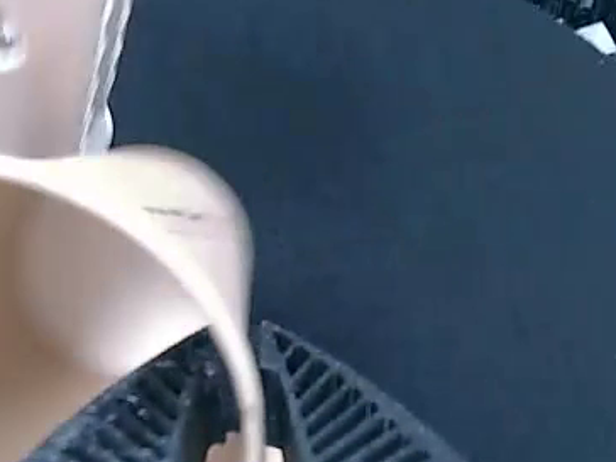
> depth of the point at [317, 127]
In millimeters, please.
318 mm
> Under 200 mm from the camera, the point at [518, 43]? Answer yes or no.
No
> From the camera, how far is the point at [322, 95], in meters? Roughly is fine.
0.32 m
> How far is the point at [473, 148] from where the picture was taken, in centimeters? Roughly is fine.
34 cm
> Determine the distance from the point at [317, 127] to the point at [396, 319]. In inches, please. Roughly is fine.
3 in
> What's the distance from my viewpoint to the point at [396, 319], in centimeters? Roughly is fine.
29 cm
